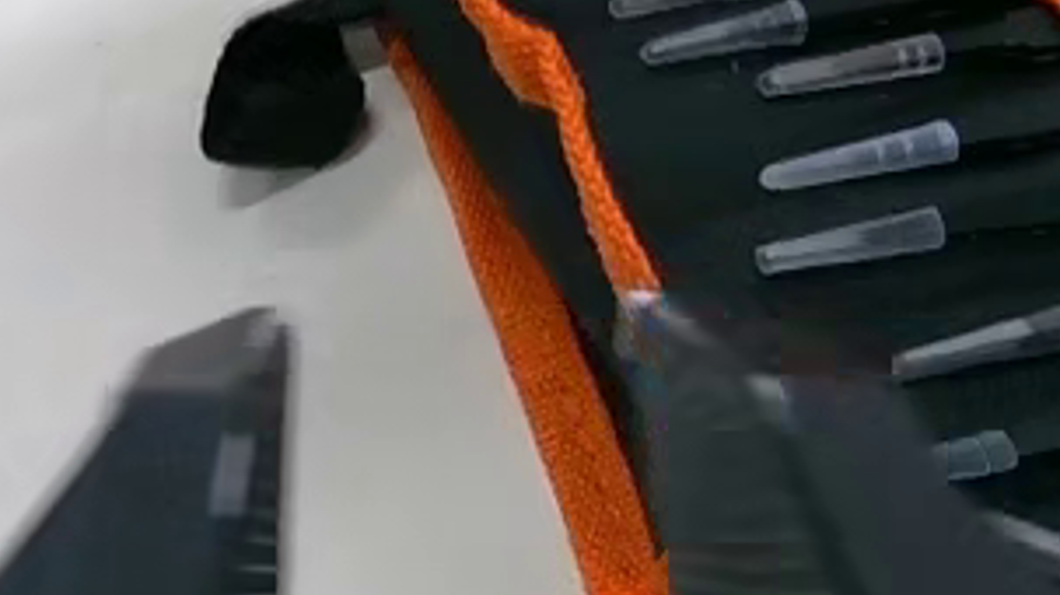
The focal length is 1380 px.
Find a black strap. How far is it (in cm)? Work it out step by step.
Position in the image: (281, 106)
Edge pixels: (220, 56), (359, 74)
Size in pixels = √((359 − 220)² + (74 − 56)²) = 140 px
Real size ≈ 2.1 cm
Depth = focal length × real size / size in pixels = 1380 × 2.1 / 140 = 20.7 cm
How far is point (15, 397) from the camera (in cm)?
18.4
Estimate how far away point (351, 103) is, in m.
0.205
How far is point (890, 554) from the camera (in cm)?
6.4
